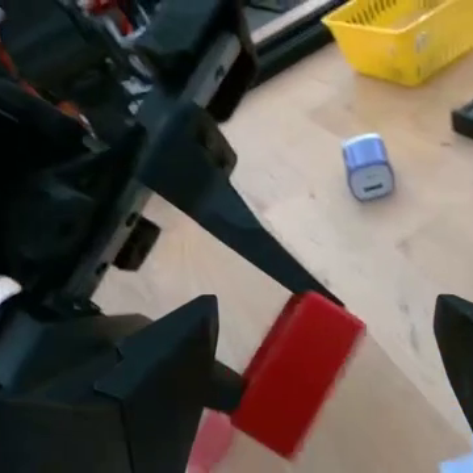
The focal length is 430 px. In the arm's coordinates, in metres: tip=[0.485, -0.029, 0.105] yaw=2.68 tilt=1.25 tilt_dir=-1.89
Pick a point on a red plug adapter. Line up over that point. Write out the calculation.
Red plug adapter: at (298, 361)
Where the gripper would land: (325, 310)
Offset right in the picture: about -0.005 m
Offset up in the picture: about -0.016 m
Picture right, in the arm's axes = (cos(yaw), sin(yaw)) = (cos(2.68), sin(2.68)) = (-0.895, 0.445)
Picture up, in the arm's axes = (-sin(yaw), cos(yaw)) = (-0.445, -0.895)
Move = offset right * picture right + offset up * picture up = -0.005 * (-0.895, 0.445) + (-0.016) * (-0.445, -0.895) = (0.012, 0.012) m
Goal = tip + move = (0.485, -0.029) + (0.012, 0.012) = (0.497, -0.017) m
Distance to move = sqrt(0.012^2 + 0.012^2) = 0.017 m
Already lined up (within 0.02 m)? 0.017 < 0.02, so yes
